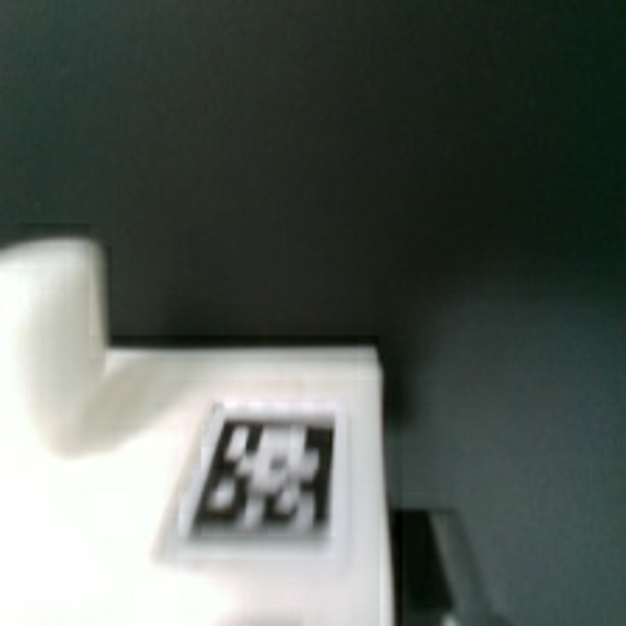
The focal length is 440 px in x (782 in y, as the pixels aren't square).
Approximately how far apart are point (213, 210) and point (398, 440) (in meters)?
0.052

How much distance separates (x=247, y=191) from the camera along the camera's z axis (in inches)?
3.85

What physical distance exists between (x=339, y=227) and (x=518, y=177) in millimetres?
38

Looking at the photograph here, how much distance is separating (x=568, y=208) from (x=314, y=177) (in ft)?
0.174

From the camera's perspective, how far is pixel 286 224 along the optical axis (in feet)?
0.323

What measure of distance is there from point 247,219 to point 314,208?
1.5 centimetres

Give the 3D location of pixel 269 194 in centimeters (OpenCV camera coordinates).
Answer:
(-1.1, -1.4, 9.8)

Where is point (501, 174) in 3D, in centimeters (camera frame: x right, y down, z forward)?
(3.8, -1.6, 9.2)

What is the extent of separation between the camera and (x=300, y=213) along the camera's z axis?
98mm

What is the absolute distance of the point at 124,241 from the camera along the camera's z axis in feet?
0.336

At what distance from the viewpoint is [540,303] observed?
96 millimetres

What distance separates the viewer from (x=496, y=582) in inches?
4.27

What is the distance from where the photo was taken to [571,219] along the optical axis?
0.303 ft

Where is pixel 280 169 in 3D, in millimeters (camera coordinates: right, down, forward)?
(-8, -17, 96)

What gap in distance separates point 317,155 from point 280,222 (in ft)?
0.038

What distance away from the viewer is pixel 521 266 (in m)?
0.095

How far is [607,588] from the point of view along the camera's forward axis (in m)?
0.106
